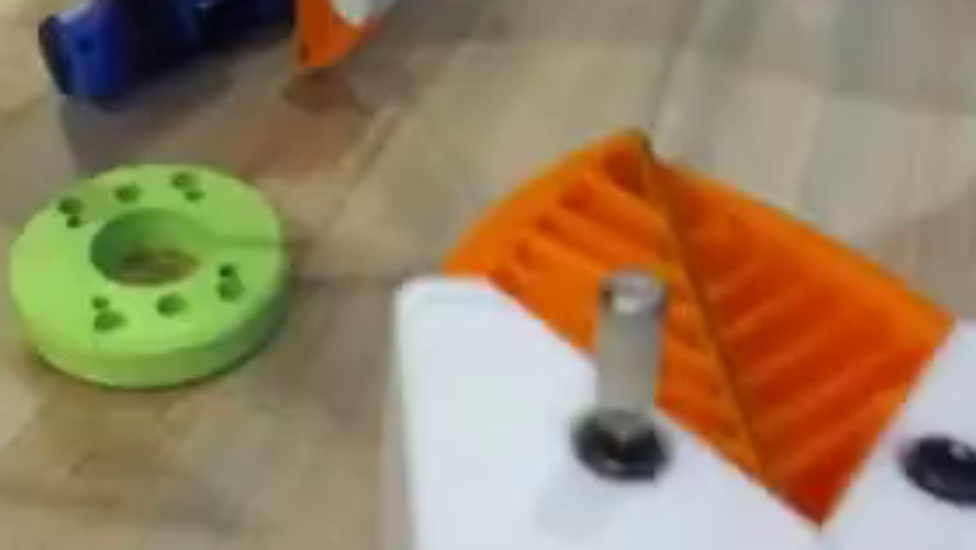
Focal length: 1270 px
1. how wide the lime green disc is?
8.5 centimeters
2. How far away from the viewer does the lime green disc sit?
42.3 centimeters
